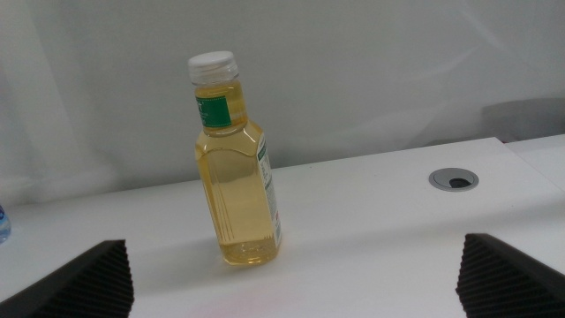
**Quick check: the bottle at pixel (x=232, y=157) wider than 3.4 centimeters? Reply YES or NO.**
YES

**Roughly how long would you say the bottle at pixel (x=232, y=157) is?**
20.4 centimeters

